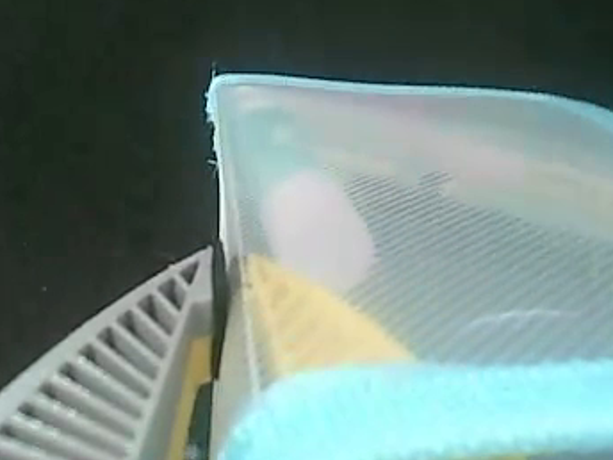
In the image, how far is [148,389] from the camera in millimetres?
106

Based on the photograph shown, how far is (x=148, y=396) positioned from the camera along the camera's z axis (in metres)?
0.104

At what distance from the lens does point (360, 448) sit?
0.081m

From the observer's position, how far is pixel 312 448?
0.081 metres
